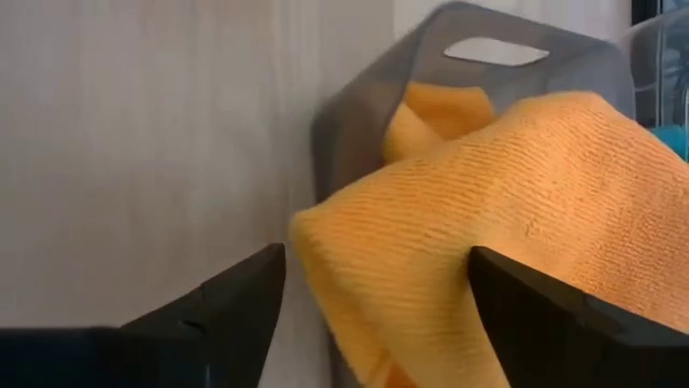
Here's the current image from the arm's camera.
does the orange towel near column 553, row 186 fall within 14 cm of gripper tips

yep

